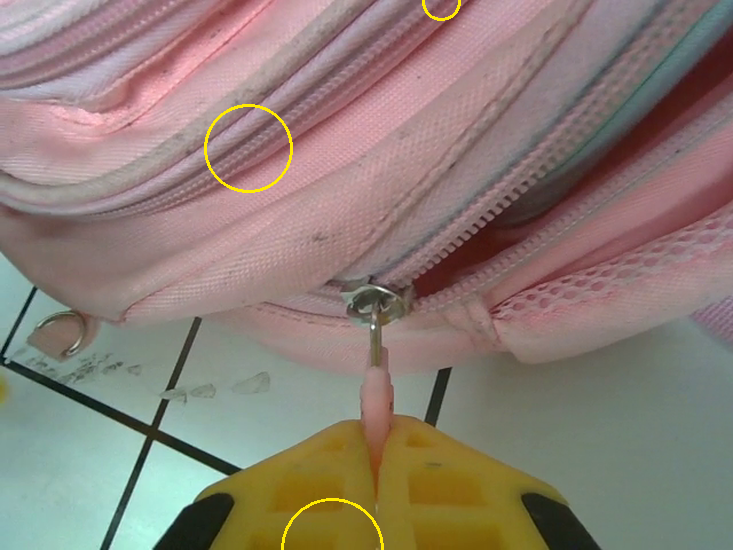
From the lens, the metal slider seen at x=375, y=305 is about 95 millimeters away.
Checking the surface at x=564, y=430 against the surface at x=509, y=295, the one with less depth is the surface at x=509, y=295.
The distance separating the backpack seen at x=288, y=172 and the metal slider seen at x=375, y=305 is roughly 32 millimeters.
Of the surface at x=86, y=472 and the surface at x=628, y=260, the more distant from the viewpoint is the surface at x=86, y=472.
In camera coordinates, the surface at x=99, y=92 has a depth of 92 millimeters.
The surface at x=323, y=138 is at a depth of 84 millimeters.
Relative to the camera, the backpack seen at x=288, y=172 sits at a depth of 87 millimeters.
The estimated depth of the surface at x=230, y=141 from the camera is 83 millimeters.
